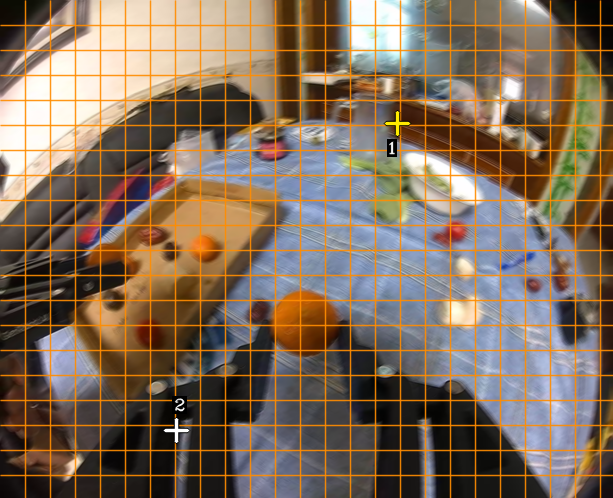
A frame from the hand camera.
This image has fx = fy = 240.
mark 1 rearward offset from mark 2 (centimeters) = 74
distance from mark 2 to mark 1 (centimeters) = 107
